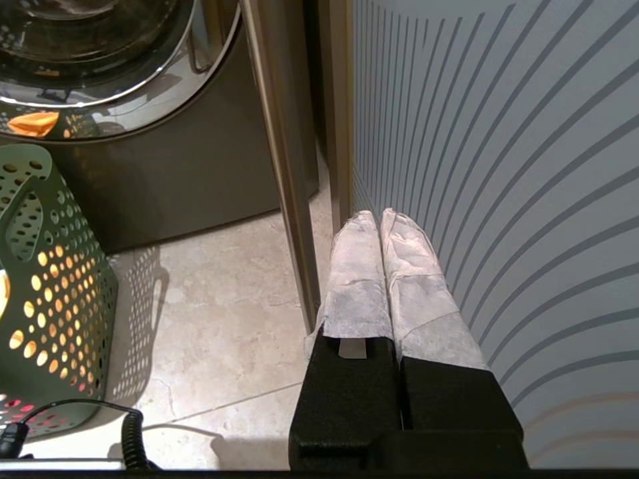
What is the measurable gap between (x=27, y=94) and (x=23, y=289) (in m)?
0.286

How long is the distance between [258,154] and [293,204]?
473 mm

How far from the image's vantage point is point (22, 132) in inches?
26.36

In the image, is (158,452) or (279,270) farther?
(279,270)

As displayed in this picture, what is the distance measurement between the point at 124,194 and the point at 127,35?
280 mm

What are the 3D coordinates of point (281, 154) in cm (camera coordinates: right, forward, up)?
(-2.8, 32.4, 6.4)

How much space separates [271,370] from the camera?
2.451ft

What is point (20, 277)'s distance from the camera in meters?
0.545

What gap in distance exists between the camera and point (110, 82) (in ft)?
2.145

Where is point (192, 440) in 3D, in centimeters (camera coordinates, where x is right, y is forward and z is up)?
(-19.9, 68.4, -31.7)

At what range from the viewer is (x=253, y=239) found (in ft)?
3.034

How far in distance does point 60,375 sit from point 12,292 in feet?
0.509

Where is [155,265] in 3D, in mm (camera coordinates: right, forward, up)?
(-336, 899, -52)

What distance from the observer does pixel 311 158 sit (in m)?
0.889

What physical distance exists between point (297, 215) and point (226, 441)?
46.8 cm

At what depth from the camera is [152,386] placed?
2.452 ft

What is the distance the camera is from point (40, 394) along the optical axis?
0.589 meters

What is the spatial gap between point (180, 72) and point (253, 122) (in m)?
0.146

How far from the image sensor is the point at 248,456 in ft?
2.163

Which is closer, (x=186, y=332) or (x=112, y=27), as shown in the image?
(x=112, y=27)
